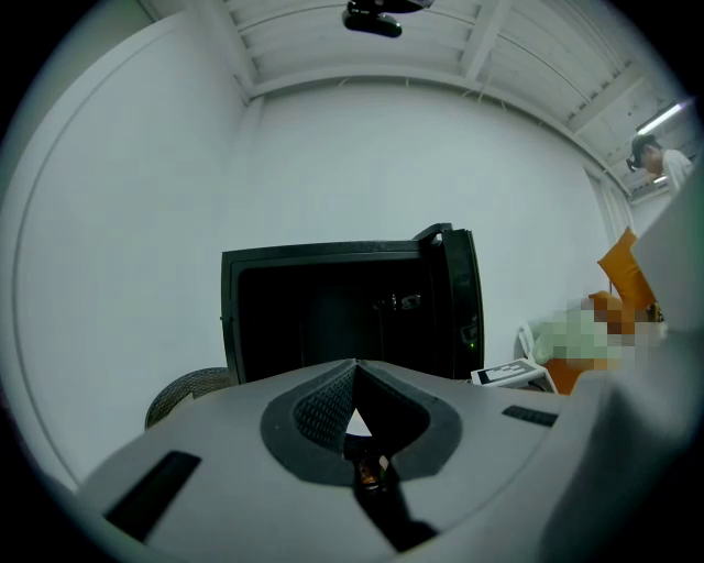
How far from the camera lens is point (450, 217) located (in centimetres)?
80.7

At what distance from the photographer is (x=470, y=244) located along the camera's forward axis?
8.55 inches

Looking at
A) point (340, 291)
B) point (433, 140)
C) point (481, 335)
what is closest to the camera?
point (481, 335)

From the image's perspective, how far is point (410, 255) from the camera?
0.27 metres

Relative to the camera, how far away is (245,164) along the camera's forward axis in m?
0.82

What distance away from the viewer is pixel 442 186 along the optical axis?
823mm

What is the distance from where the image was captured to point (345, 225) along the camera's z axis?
2.598 ft

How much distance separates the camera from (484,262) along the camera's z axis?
79.2cm

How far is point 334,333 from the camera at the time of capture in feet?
1.74

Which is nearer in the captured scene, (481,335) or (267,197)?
(481,335)

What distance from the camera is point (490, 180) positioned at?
0.83 meters

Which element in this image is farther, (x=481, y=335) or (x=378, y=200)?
(x=378, y=200)

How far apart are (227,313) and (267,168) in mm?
986

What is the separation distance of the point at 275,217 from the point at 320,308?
577mm

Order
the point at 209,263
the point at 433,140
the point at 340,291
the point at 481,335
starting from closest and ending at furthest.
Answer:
1. the point at 481,335
2. the point at 340,291
3. the point at 209,263
4. the point at 433,140

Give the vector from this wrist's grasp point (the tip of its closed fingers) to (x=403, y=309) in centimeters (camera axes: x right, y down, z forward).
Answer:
(8.6, 0.4, 20.1)

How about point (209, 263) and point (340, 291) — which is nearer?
point (340, 291)

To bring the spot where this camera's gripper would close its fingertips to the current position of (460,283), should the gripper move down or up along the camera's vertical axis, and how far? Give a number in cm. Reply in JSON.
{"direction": "up", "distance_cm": 4.8}

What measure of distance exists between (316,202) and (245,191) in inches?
17.79

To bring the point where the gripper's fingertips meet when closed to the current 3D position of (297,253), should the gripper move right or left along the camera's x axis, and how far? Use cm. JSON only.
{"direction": "left", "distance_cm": 9.7}

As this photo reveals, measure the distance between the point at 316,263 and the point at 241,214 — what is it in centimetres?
85.0

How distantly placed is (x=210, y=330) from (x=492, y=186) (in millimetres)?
1887

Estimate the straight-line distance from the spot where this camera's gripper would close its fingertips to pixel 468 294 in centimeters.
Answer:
19.0

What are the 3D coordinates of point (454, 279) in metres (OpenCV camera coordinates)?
(0.147, 0.000, 0.222)

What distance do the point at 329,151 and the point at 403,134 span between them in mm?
501

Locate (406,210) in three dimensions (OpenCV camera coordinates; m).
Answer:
(0.269, -0.360, 0.805)

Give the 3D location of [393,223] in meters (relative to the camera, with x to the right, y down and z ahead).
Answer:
(0.194, -0.281, 0.797)
